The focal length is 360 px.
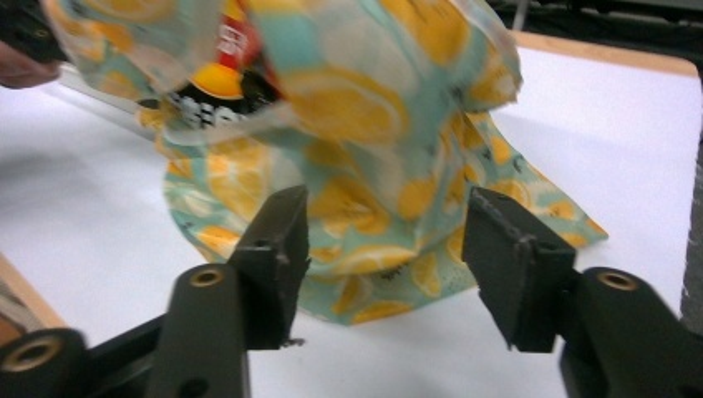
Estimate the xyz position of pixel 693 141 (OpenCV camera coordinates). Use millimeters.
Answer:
(296, -49, 309)

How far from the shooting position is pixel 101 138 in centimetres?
38.4

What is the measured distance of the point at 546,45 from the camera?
474 millimetres

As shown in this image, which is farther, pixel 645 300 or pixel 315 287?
pixel 315 287

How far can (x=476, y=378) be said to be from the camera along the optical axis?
0.658 feet

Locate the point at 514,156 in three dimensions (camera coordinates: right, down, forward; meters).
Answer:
(0.129, -0.033, 0.283)

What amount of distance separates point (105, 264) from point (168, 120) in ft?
0.489

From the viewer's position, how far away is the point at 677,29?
1.642 m

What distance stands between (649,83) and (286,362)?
0.441 meters

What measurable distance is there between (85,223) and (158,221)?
0.067m

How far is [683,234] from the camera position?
25.0cm

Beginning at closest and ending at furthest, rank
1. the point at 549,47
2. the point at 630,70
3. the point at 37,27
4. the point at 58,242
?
the point at 37,27 < the point at 58,242 < the point at 630,70 < the point at 549,47

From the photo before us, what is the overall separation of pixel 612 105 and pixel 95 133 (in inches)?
21.29

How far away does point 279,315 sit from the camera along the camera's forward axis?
7.6 centimetres

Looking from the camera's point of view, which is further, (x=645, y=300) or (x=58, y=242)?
(x=58, y=242)

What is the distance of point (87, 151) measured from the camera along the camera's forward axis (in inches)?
14.65

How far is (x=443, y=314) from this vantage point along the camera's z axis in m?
0.227
